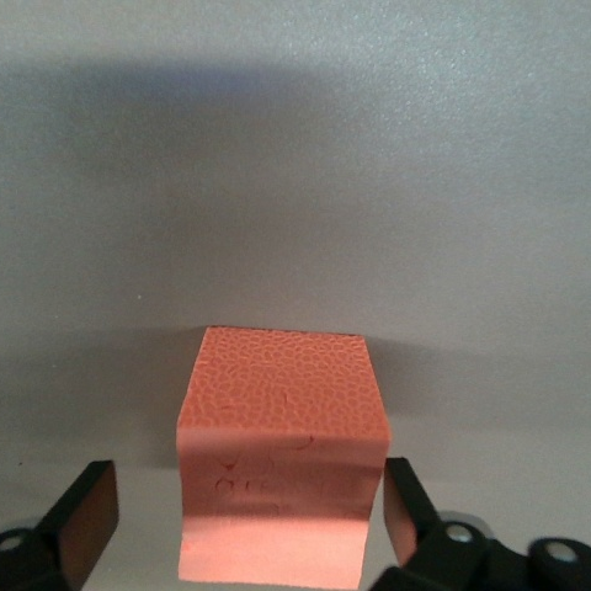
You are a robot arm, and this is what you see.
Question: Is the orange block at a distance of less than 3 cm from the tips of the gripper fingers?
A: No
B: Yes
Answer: A

